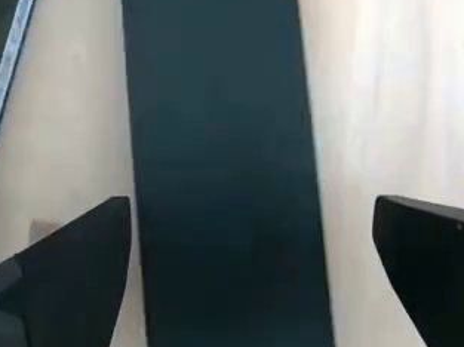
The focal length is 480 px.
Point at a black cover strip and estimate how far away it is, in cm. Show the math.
Pixel: (220, 101)
Opposite edges: (132, 136), (311, 122)
Size in pixels = √((311 − 132)² + (136 − 122)²) = 180 px
True size ≈ 4.4 cm
Depth = focal length × true size / size in pixels = 480 × 4.4 / 180 = 11.7 cm
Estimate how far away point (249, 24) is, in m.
0.118
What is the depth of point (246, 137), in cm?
11.5
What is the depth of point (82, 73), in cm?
14.3
